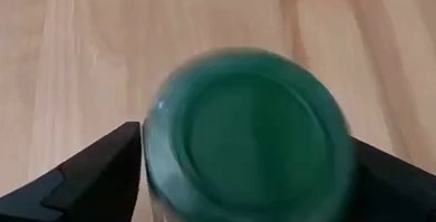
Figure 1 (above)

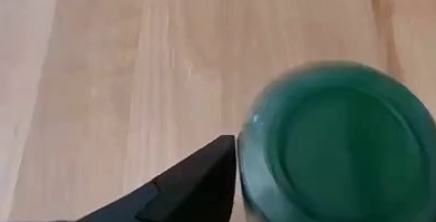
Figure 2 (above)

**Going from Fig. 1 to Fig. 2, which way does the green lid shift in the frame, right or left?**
right

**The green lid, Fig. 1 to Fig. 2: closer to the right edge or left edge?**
right edge

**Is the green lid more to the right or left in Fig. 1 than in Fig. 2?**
left

